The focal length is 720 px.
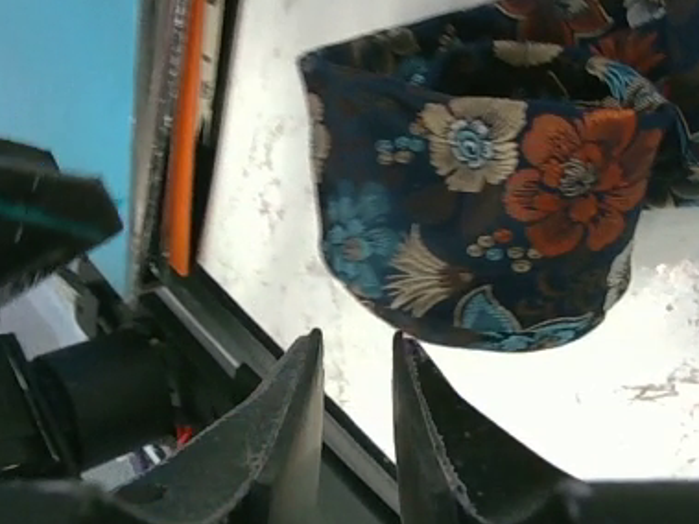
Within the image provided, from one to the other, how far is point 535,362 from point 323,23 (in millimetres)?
140

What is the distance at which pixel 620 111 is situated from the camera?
0.431 ft

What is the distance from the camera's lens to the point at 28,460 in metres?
0.305

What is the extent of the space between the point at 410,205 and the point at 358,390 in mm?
152

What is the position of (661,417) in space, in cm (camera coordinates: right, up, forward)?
(8.7, -4.3, 19.9)

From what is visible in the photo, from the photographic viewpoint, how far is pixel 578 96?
0.175 metres

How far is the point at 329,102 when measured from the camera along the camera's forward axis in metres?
0.173

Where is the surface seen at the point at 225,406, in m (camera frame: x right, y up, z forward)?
(-0.060, -0.070, 0.354)

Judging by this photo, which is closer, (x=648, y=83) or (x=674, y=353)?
(x=648, y=83)

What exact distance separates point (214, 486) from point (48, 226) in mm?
89

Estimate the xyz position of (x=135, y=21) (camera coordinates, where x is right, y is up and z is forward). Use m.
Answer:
(-0.081, 0.092, 0.274)

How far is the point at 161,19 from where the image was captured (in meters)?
0.277

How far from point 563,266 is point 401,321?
0.124 feet

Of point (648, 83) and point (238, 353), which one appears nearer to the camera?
point (648, 83)

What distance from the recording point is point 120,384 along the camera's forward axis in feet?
1.164

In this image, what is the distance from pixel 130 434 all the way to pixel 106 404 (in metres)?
0.021

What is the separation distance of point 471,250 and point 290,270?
0.167 metres

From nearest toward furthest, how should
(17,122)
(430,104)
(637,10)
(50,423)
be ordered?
(430,104) → (637,10) → (50,423) → (17,122)

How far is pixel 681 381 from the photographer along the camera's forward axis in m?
0.192

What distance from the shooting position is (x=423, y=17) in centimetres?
22.7

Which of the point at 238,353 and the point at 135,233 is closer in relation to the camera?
the point at 135,233

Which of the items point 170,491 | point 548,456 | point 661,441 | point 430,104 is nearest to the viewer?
point 170,491

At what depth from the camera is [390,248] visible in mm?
159
